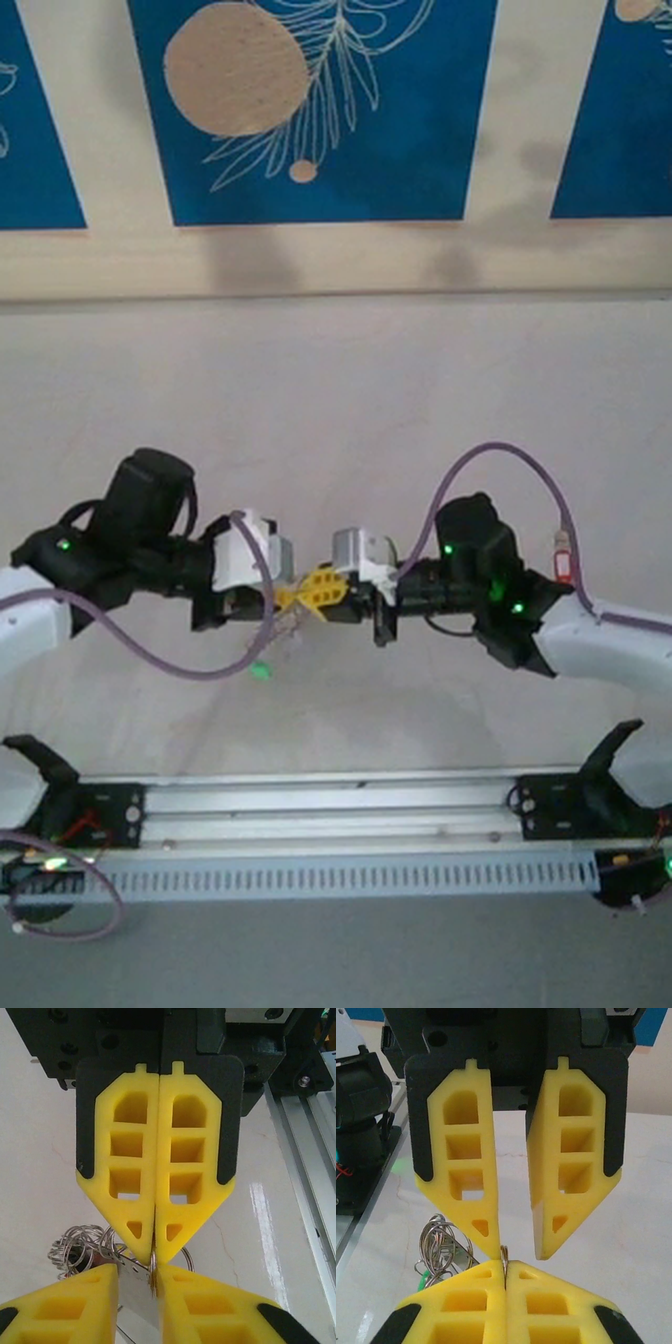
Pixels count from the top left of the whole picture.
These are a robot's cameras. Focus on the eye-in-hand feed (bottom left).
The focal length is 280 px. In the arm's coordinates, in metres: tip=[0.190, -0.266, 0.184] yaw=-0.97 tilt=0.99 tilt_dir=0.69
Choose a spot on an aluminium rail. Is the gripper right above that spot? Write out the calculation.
Aluminium rail: at (321, 1182)
Where the gripper would land: (163, 1313)
Error right in the picture ≈ 0.168 m
Error up in the picture ≈ 0.119 m
Picture right, in the arm's axes = (cos(yaw), sin(yaw)) = (cos(-0.97), sin(-0.97)) = (0.565, -0.825)
Picture up, in the arm's axes = (-sin(yaw), cos(yaw)) = (0.825, 0.565)
Move = error right × picture right + error up × picture up = 0.168 × (0.565, -0.825) + 0.119 × (0.825, 0.565) = (0.193, -0.071) m
Target = tip + move = (0.190, -0.266) + (0.193, -0.071) = (0.383, -0.337) m
Distance to move = √(0.193² + (-0.071)²) = 0.206 m
Lined up (within 0.02 m)? 0.206 ≥ 0.02, so no
